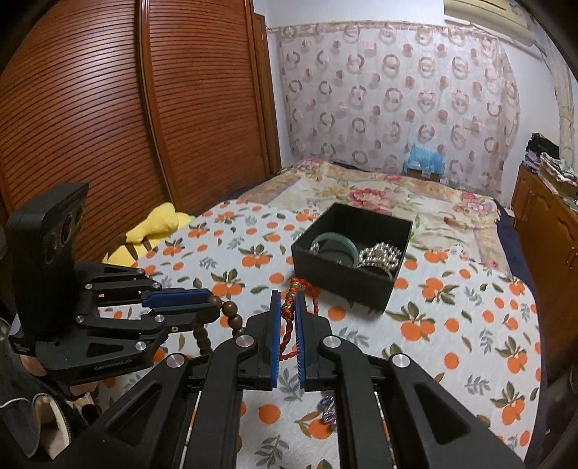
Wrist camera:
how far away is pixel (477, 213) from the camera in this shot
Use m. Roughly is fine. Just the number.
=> 0.88
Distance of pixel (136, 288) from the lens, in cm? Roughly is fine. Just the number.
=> 15
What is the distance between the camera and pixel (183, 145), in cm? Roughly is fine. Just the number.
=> 85
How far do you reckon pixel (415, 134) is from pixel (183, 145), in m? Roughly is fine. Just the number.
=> 1.82
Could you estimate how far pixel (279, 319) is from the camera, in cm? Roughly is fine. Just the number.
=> 10
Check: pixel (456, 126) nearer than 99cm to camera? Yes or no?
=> No.
